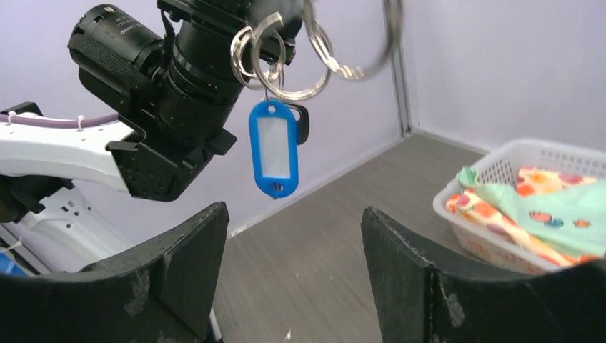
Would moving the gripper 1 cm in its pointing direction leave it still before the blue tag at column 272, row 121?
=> Yes
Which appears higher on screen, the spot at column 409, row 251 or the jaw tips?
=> The jaw tips
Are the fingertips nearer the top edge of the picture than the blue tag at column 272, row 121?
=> No
